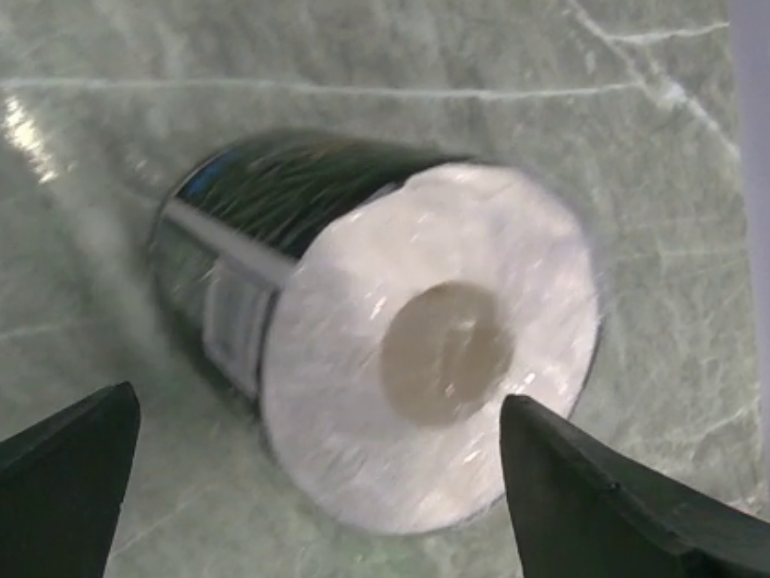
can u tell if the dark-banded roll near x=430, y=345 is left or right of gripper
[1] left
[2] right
[2] right
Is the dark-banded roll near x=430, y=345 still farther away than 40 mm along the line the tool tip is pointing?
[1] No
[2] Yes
[1] No
